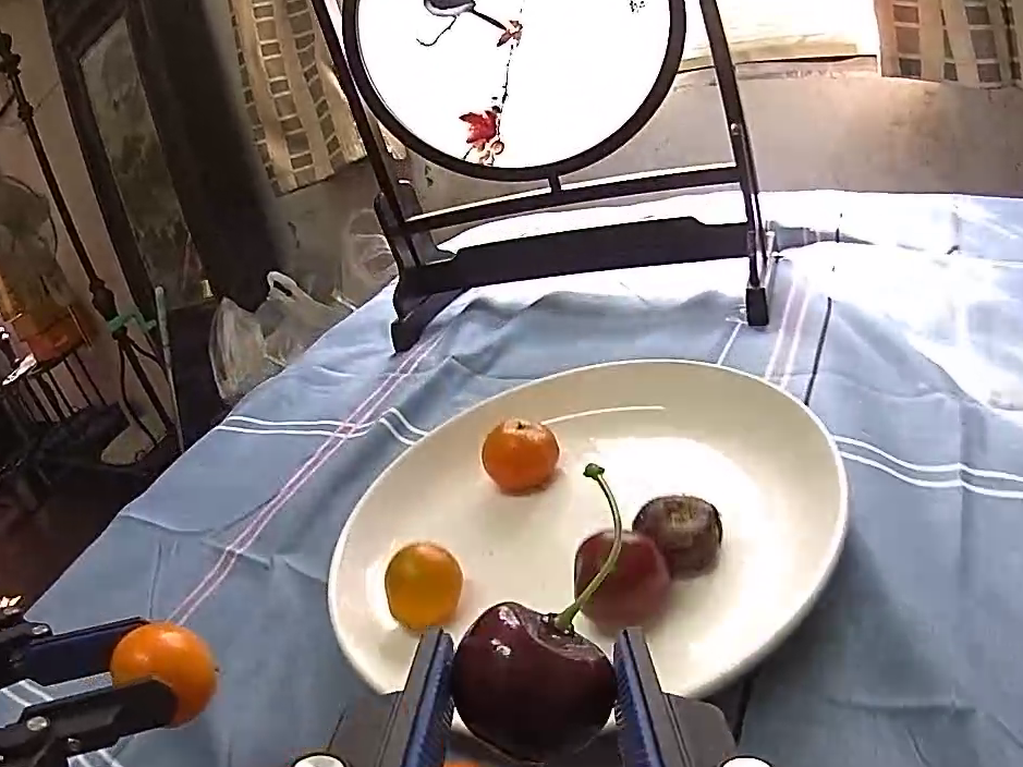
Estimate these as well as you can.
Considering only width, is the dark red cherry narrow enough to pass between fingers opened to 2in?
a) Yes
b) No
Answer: a
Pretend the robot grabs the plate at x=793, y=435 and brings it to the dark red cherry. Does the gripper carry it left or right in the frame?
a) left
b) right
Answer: a
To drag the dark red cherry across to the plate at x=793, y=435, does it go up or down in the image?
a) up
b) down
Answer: a
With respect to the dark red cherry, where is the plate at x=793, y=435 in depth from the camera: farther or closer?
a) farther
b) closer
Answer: a
